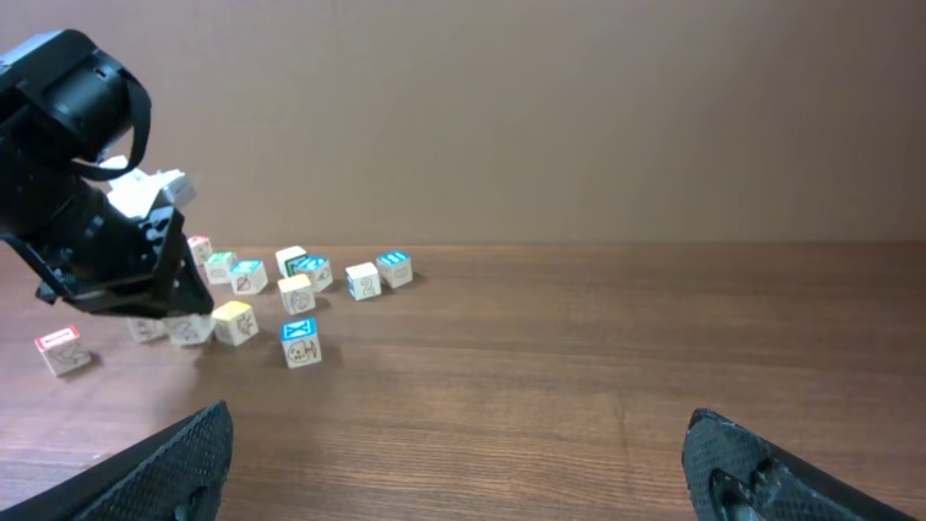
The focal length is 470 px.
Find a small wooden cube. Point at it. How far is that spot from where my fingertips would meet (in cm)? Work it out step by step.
Where the fingertips would meet: pixel (457, 431), depth ≈ 9.5 cm
Small wooden cube: pixel (236, 323), depth ≈ 45.1 cm
Forward = object depth - fingertip depth = 45.1 - 9.5 = 35.6 cm
Right of the fingertips ≈ -21.4 cm
Down from the fingertips ≈ 2.7 cm
Distance = √(forward² + right² + down²) = √(35.6² + (-21.4)² + 2.7²) = 41.6 cm
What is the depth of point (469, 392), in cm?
37.5
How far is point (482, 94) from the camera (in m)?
0.564
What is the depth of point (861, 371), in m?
0.372
